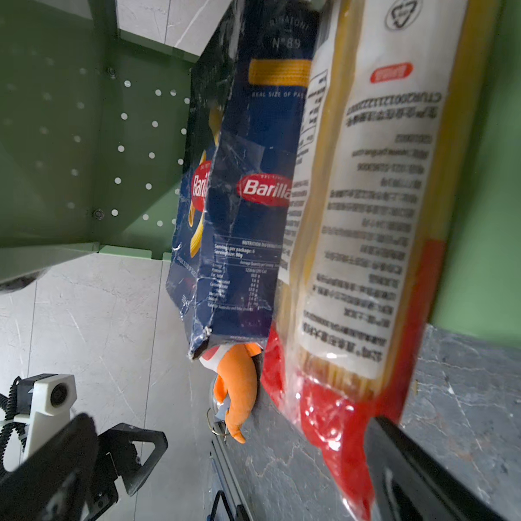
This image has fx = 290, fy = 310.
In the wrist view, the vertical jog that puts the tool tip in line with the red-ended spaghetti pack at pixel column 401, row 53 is 10.2 cm up.
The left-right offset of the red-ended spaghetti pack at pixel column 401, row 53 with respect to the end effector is 6.0 cm right.
